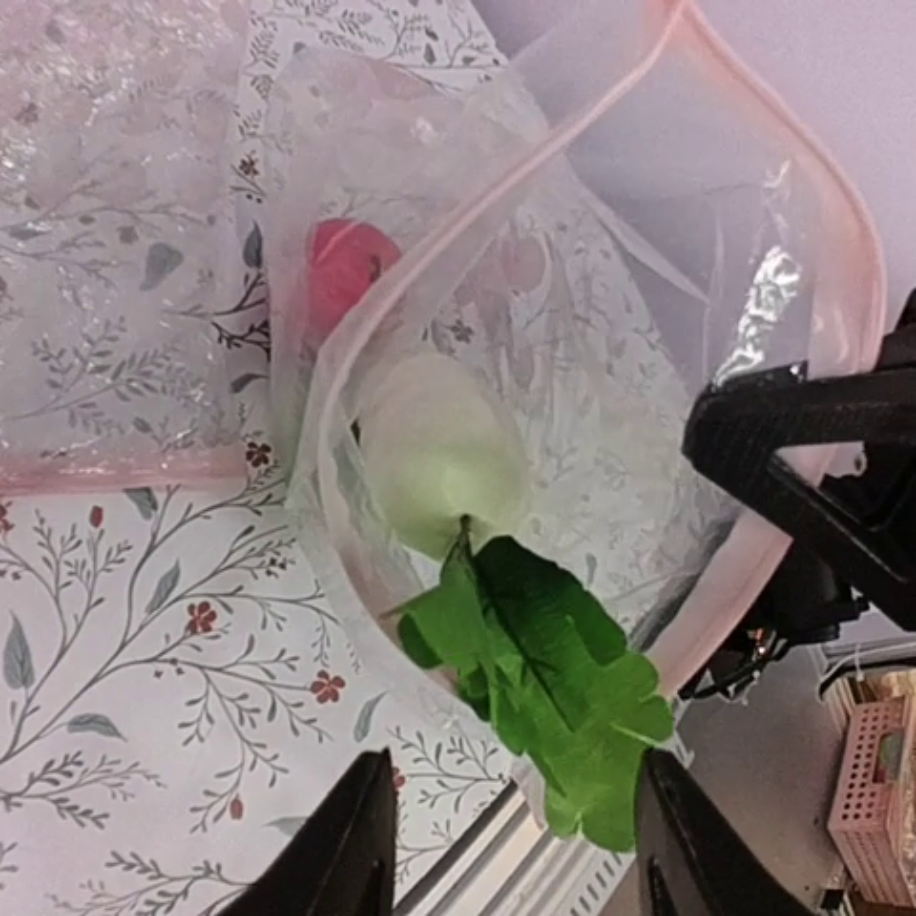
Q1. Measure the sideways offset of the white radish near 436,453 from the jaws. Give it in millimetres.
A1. Looks like 24 mm to the left.

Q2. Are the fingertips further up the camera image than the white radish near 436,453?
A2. No.

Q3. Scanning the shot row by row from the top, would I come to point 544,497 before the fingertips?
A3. Yes.

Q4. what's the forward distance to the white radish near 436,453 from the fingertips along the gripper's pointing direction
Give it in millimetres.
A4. 108 mm more.

